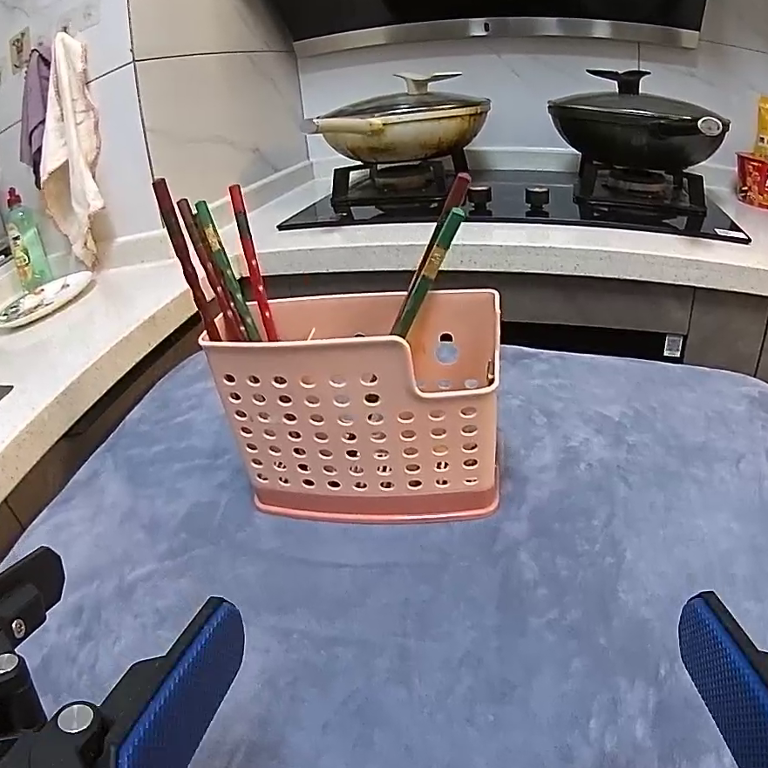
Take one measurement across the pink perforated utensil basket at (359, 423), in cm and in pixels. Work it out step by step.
Physical size: about 15.8 cm
Edge pixels: (348, 294), (357, 521)
Apparent size = sqrt((357 - 348)^2 + (521 - 294)^2) = 227 px
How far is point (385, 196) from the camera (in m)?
0.872
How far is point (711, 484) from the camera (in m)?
0.394
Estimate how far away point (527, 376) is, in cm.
52.2
